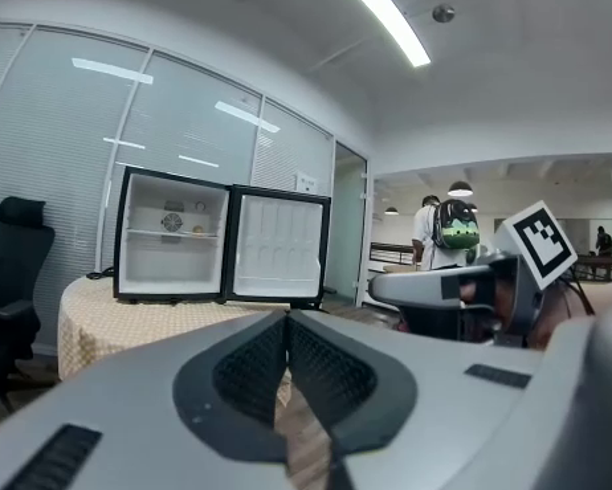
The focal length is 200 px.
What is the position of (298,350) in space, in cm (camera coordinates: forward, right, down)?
(10.3, -0.3, 5.6)

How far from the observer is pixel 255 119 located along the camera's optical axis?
158.8cm

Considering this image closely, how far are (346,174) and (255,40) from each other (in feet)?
7.422

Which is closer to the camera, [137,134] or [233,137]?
[137,134]

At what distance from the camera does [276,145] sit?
179.0 cm

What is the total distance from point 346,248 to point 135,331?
9.653 ft

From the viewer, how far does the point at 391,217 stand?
11.349 feet

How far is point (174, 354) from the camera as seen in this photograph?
0.210 ft

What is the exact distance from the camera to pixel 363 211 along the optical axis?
3107mm

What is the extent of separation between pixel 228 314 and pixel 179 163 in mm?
1174

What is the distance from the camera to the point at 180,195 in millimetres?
796

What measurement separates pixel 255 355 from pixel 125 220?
29.28 inches

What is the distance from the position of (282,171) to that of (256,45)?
56.81 inches

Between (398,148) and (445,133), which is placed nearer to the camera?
(445,133)

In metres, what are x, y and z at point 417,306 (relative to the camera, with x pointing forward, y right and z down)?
(0.164, 0.096, 0.054)

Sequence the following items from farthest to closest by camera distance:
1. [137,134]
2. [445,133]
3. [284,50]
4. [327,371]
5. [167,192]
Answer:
[445,133], [284,50], [137,134], [167,192], [327,371]

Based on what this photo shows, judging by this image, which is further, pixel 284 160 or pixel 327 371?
pixel 284 160

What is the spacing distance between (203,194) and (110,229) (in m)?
0.825

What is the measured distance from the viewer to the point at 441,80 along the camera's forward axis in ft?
7.098

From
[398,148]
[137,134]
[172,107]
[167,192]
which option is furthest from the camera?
[398,148]

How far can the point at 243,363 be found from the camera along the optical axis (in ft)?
0.251

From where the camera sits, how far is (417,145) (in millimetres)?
2572

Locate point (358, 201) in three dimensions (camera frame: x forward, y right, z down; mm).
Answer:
(3106, 838, -667)
